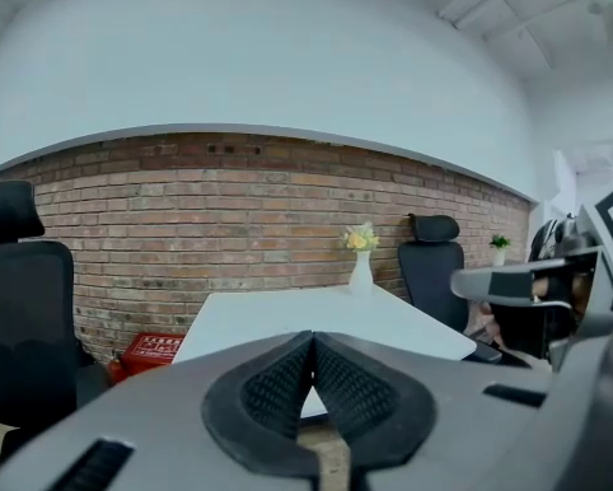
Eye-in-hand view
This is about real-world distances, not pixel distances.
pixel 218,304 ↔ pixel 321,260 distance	49.5 cm
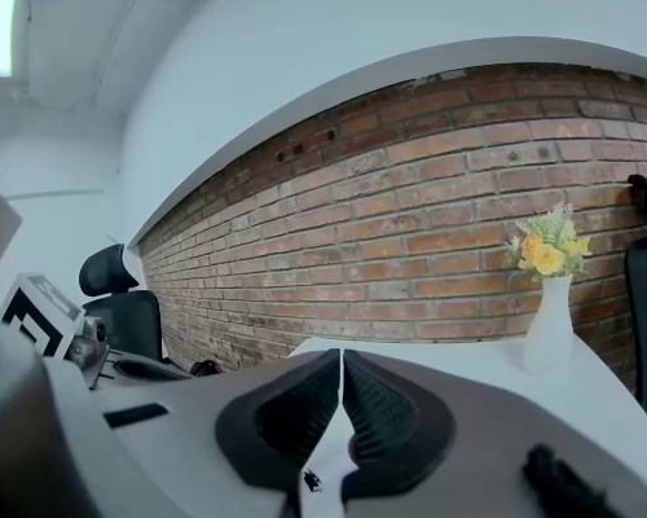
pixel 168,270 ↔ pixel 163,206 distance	58.9 cm
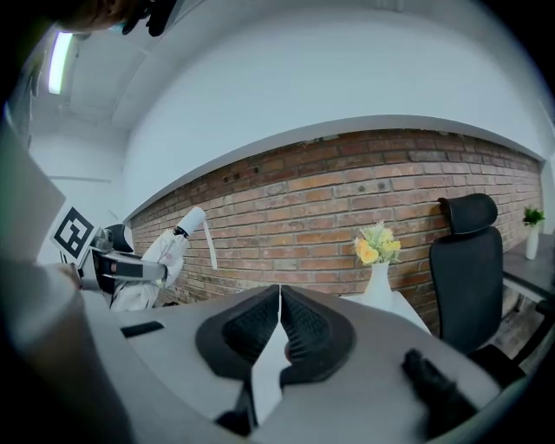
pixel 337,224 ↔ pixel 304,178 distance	24.0 cm
